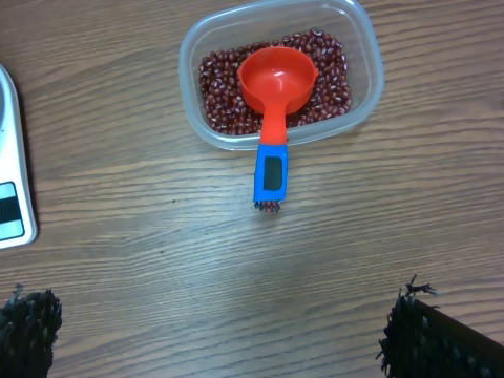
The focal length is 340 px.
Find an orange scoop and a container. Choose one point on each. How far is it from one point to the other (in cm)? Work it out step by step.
Orange scoop: at (277, 71), depth ≈ 31.7 cm
Container: at (247, 24), depth ≈ 29.2 cm
Difference in the image plane ≈ 4.4 cm
Depth difference = 31.7 − 29.2 = 2.5 cm
Distance = √(difference in the image plane² + depth difference²) = √(4.4² + 2.5²) = 5.1 cm
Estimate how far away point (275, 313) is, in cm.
32.1
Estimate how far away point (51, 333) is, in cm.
9.2
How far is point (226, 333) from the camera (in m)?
0.322
